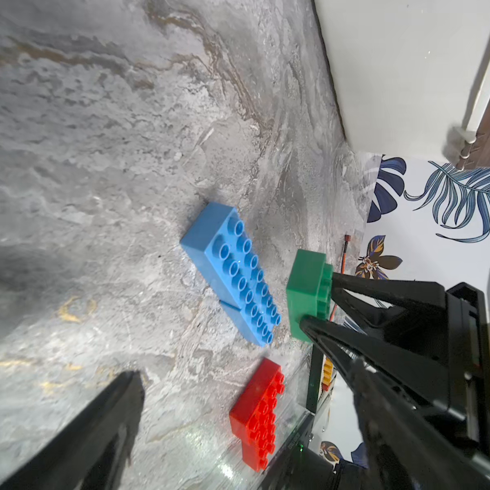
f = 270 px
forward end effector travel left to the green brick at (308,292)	9 centimeters
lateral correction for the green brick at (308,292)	Right
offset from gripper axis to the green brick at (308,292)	Right by 4 centimeters, then down by 3 centimeters
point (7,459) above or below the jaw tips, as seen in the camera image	Below
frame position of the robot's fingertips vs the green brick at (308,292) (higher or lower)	Lower
